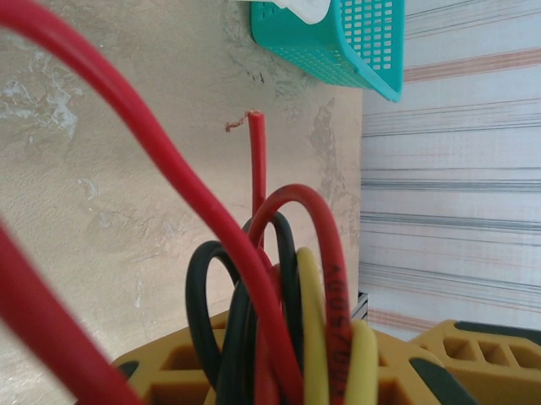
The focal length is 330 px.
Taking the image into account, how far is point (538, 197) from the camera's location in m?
0.576

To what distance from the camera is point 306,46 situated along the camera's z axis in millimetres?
302

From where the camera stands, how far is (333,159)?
1.774ft

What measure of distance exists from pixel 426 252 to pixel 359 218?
0.516ft

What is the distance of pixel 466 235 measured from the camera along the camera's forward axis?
0.639m

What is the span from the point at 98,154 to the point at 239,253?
17.7 cm

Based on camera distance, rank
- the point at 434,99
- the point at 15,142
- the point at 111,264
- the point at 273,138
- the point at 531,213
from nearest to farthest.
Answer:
the point at 15,142 < the point at 111,264 < the point at 273,138 < the point at 531,213 < the point at 434,99

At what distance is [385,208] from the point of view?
0.716 meters

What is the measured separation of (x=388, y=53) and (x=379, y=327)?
0.576 meters

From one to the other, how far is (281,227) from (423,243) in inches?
26.88

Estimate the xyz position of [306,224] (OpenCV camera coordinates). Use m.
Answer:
(0.055, 0.033, 0.462)

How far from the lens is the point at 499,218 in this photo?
60.9cm

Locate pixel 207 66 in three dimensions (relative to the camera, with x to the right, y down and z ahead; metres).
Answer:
(-0.052, -0.116, 0.284)

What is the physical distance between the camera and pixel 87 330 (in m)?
0.204

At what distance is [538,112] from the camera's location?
0.569 metres

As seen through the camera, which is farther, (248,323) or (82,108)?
(82,108)

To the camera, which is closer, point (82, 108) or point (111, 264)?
point (82, 108)
